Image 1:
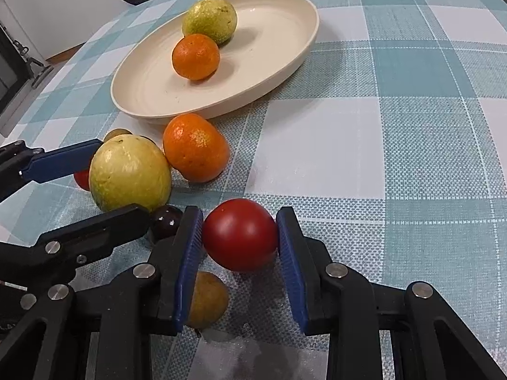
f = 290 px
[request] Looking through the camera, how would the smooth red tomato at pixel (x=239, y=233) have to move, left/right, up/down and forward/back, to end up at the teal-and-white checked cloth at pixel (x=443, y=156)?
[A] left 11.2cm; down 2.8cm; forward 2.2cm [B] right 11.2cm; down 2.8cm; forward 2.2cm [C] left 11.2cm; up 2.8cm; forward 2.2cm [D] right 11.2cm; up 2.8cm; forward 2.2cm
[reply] [D]
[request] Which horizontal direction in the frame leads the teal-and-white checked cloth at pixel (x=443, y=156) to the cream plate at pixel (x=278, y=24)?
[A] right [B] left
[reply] [B]
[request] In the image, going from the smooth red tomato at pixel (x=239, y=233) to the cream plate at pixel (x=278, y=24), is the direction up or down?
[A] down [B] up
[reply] [B]
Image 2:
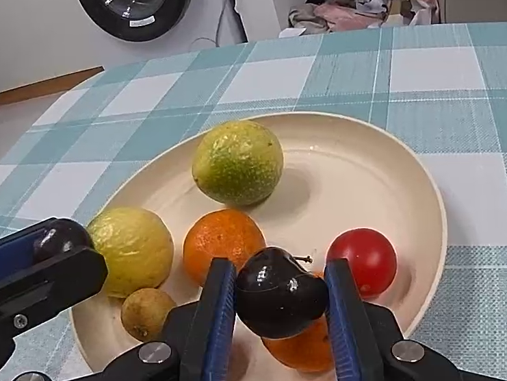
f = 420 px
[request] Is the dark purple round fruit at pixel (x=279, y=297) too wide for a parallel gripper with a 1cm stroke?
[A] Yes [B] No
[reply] [A]
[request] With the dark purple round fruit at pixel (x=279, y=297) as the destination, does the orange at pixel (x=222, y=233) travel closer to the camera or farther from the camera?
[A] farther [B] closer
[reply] [B]
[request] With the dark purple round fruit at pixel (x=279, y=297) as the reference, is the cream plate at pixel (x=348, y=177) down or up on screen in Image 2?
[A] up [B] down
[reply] [A]
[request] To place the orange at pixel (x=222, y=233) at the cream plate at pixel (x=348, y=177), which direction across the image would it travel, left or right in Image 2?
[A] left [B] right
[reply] [B]
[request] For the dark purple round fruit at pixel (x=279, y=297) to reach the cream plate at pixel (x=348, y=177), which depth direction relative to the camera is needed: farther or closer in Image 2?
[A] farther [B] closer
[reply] [A]
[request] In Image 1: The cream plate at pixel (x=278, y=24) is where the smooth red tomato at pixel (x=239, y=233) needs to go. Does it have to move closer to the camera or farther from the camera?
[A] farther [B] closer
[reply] [A]
